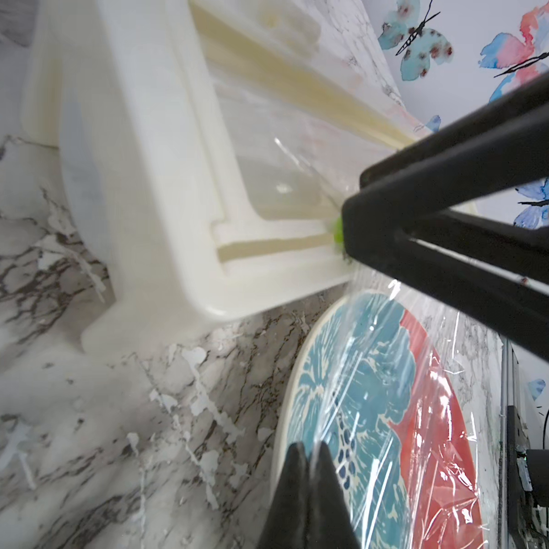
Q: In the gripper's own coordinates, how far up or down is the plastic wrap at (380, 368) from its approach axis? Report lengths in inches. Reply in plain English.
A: The gripper's vertical error to the plastic wrap at (380, 368), expressed in its own frame, is 2.1 in down.
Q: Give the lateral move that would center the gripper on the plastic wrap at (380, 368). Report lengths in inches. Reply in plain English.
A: The arm's lateral step to align the jaws with the plastic wrap at (380, 368) is 2.1 in to the right.
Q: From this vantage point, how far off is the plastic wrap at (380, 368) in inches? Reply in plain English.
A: In this image, the depth of the plastic wrap at (380, 368) is roughly 8.0 in.
